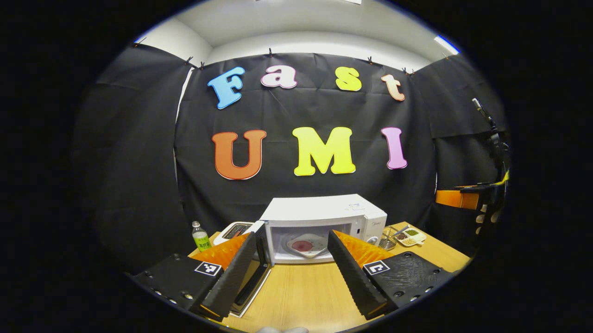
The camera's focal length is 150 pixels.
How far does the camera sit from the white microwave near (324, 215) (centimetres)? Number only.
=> 41.5
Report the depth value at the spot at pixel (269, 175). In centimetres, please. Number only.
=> 74.2
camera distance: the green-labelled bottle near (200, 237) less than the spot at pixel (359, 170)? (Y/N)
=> Y
